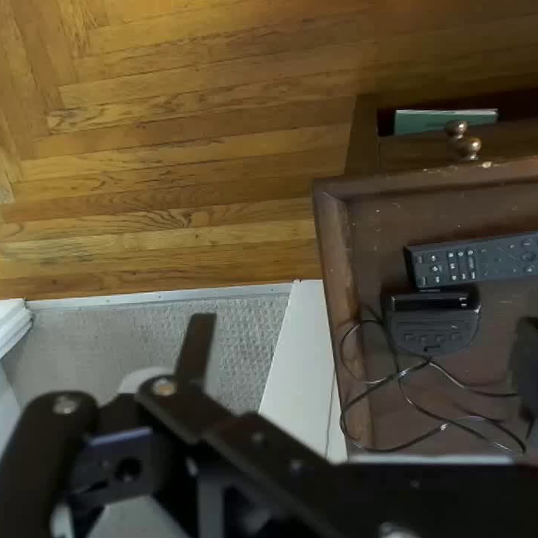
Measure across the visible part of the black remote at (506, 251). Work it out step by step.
Real span ≈ 4.2 cm
Endpoints: (505, 236), (510, 277)
Apparent span = √((510 - 505)² + (277 - 236)²) = 41 px
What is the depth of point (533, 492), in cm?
8.8
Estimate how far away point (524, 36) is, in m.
1.049
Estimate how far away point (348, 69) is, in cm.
113.3
